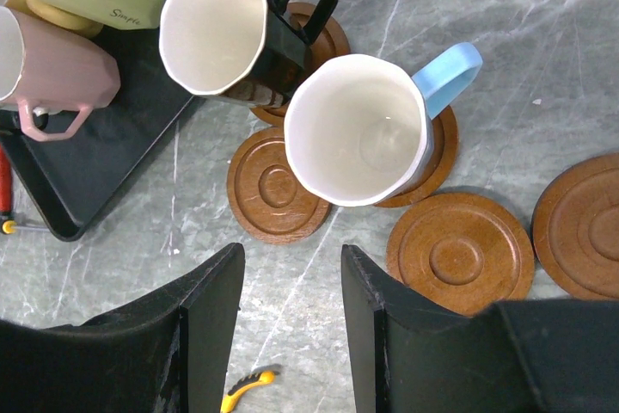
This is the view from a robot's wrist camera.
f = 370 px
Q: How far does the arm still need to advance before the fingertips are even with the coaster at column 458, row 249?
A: It's 8.4 centimetres.
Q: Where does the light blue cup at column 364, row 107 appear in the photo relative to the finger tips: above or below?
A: In the photo, the light blue cup at column 364, row 107 is above the finger tips.
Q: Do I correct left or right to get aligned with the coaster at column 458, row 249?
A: Should be right.
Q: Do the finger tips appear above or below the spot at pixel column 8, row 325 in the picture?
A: In the picture, the finger tips are above the spot at pixel column 8, row 325.
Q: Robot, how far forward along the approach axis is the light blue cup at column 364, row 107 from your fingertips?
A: Approx. 14.2 centimetres.
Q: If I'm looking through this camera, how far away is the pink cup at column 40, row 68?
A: Around 33.4 centimetres.
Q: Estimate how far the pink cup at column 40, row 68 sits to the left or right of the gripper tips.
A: Should be 23.6 centimetres to the left.
